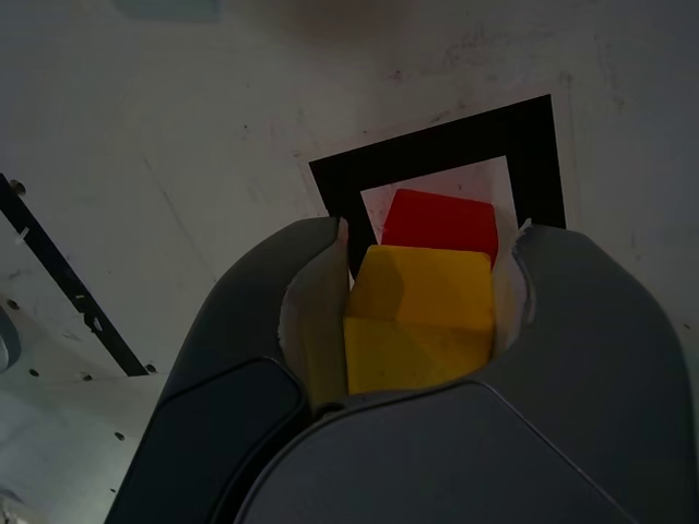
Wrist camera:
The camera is 174 millimetres above the table.
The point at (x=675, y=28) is 0 millimetres above the table.
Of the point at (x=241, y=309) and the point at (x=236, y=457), the point at (x=236, y=457) is higher.
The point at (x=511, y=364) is 123 millimetres above the table.
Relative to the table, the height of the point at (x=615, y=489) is 139 millimetres.
